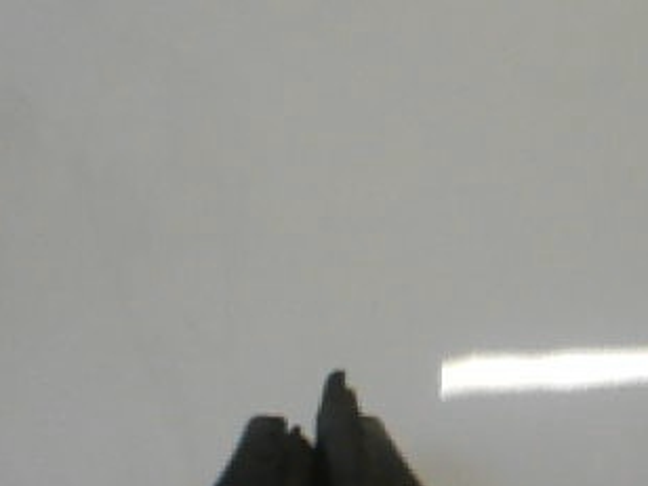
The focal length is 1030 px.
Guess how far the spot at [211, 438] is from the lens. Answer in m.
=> 0.416 m
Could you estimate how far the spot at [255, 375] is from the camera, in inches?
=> 16.5 in
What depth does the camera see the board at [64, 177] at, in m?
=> 0.441 m
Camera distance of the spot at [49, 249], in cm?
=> 43.5 cm
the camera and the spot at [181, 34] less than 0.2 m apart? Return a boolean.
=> false
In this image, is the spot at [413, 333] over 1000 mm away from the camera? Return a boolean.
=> false
